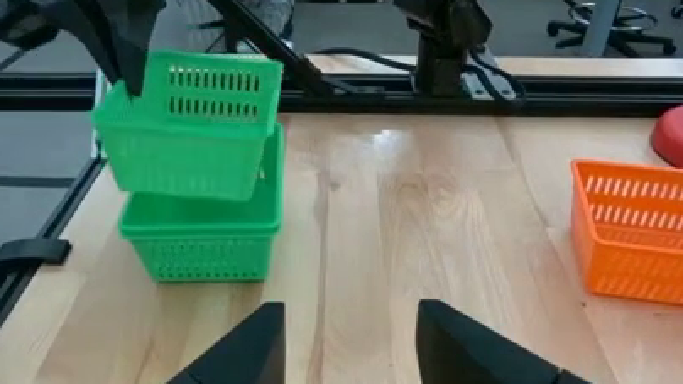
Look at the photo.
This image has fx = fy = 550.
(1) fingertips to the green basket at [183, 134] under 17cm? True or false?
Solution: false
